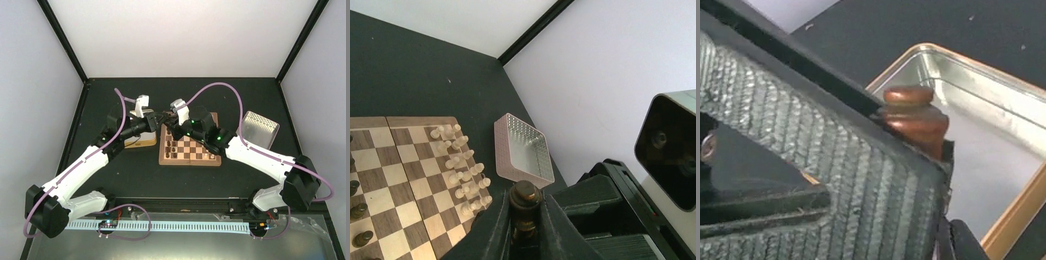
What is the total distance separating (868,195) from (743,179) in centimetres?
43.4

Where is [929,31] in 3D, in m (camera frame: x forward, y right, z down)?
(0.540, 0.071, -0.124)

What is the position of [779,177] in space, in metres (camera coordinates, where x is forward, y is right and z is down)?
(0.459, -0.095, 0.049)

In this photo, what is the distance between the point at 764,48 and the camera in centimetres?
8.7

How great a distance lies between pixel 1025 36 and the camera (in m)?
0.49

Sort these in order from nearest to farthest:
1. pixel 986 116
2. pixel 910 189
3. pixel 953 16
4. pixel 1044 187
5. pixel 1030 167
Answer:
pixel 910 189
pixel 1044 187
pixel 1030 167
pixel 986 116
pixel 953 16

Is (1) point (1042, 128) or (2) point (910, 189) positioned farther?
(1) point (1042, 128)

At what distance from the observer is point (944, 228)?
0.09m

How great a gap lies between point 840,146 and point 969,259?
3.0cm

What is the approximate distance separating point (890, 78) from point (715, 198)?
1.148ft

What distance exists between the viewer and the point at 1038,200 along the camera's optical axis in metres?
0.34

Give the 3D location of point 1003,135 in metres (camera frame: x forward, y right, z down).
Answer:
(0.414, 0.125, 0.005)

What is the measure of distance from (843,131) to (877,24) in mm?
539

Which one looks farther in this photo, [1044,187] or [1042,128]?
[1042,128]

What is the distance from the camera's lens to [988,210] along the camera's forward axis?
371mm

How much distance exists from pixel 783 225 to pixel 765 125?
1.5 centimetres

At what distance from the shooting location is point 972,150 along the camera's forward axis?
0.41 meters

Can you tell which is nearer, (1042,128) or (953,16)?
(1042,128)

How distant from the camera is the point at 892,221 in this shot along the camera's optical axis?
63 mm

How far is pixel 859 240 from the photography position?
0.06m

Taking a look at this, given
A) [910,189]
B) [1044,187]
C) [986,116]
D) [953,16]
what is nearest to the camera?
[910,189]

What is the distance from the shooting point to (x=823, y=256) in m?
0.06
